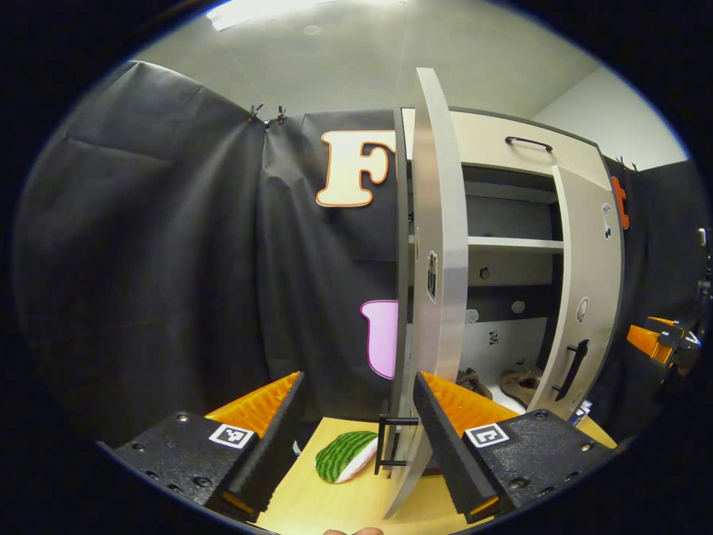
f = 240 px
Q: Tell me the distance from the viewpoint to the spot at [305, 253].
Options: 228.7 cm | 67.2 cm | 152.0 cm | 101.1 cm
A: 67.2 cm
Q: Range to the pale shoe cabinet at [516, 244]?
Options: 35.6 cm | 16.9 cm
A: 35.6 cm
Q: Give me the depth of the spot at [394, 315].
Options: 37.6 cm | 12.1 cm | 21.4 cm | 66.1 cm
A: 66.1 cm
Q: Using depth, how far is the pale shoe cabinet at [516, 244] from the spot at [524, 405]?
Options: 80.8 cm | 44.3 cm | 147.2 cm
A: 44.3 cm
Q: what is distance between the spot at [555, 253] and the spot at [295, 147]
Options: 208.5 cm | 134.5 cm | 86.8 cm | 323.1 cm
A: 86.8 cm
